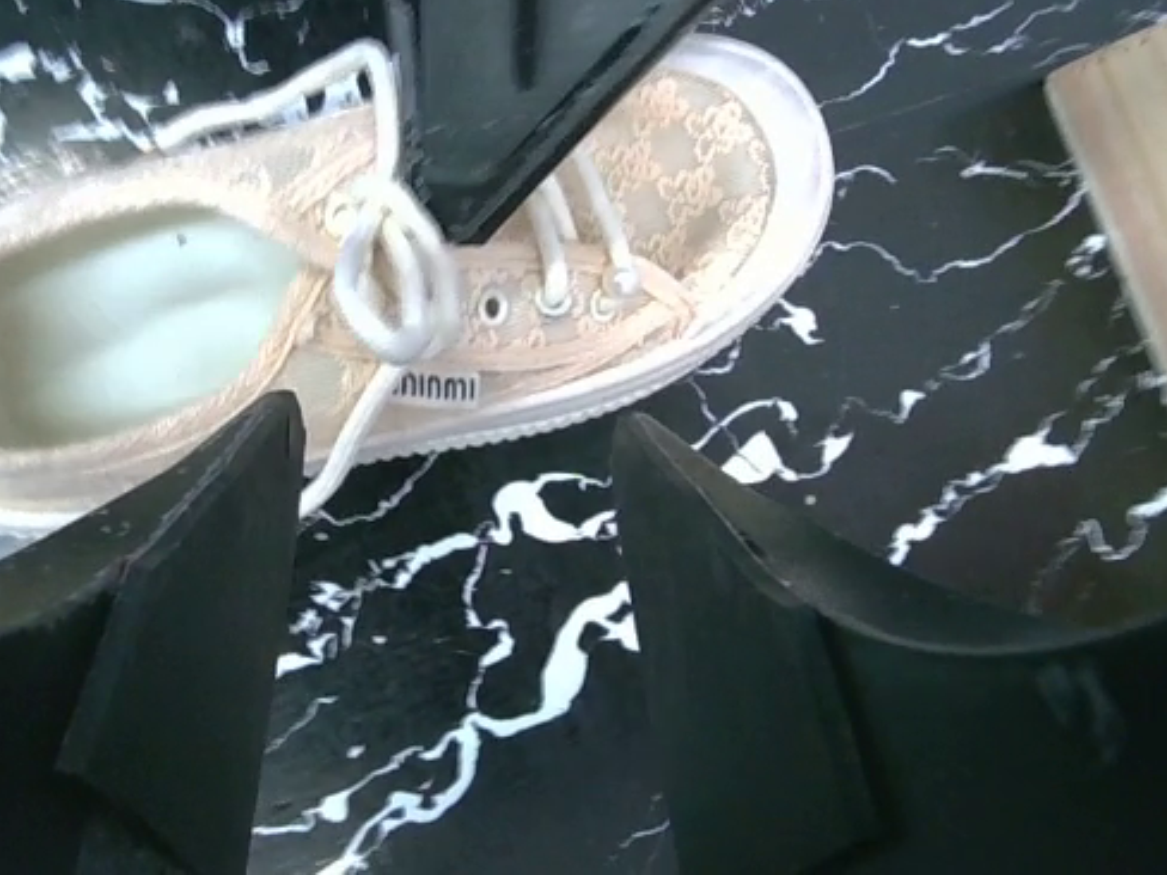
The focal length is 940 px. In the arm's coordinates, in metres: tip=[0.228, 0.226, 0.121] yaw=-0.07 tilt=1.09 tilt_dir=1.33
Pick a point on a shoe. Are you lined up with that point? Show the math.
Shoe: pixel (80, 335)
Where the gripper would land if it went straight down: (373, 451)
Error right in the picture ≈ -0.062 m
Error up in the picture ≈ 0.026 m
Picture right, in the arm's axes = (cos(yaw), sin(yaw)) = (cos(-0.07), sin(-0.07)) = (0.998, -0.070)
Picture up, in the arm's axes = (-sin(yaw), cos(yaw)) = (0.070, 0.998)
Move = error right × picture right + error up × picture up = -0.062 × (0.998, -0.070) + 0.026 × (0.070, 0.998) = (-0.060, 0.030) m
Target = tip + move = (0.228, 0.226) + (-0.060, 0.030) = (0.168, 0.256) m
Distance to move = √((-0.060)² + 0.030²) = 0.067 m
Lined up (within 0.02 m)? 0.067 ≥ 0.02, so no
